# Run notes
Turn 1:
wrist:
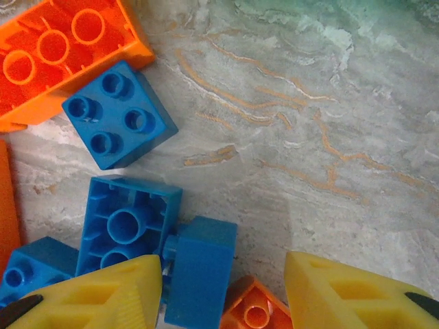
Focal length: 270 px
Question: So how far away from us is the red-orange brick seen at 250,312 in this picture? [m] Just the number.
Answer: 0.106

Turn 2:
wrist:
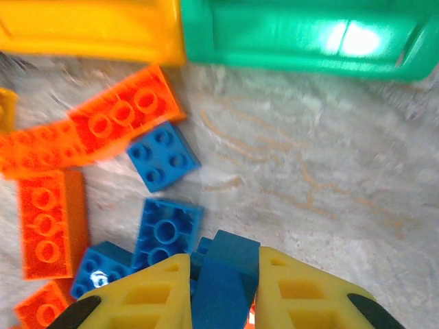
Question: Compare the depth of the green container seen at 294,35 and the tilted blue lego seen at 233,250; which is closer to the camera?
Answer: tilted blue lego

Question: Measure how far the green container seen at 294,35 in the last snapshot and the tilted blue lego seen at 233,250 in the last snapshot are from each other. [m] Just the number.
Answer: 0.102

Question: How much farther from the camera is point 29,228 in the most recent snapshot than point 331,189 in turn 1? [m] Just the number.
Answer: 0.048

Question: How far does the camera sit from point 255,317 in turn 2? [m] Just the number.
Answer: 0.075

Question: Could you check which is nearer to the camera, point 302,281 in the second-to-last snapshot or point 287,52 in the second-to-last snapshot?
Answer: point 302,281 in the second-to-last snapshot

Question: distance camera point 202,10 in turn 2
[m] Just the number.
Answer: 0.122

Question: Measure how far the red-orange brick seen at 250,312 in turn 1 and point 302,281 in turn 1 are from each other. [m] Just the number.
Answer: 0.042

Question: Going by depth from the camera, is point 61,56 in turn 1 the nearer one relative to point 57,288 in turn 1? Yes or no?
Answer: No.

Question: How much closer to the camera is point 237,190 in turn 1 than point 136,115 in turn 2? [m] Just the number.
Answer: 0.042

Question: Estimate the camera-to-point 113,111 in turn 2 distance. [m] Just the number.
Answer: 0.159

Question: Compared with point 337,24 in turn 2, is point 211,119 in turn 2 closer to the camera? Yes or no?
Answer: No.

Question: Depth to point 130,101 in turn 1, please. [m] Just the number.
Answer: 0.101

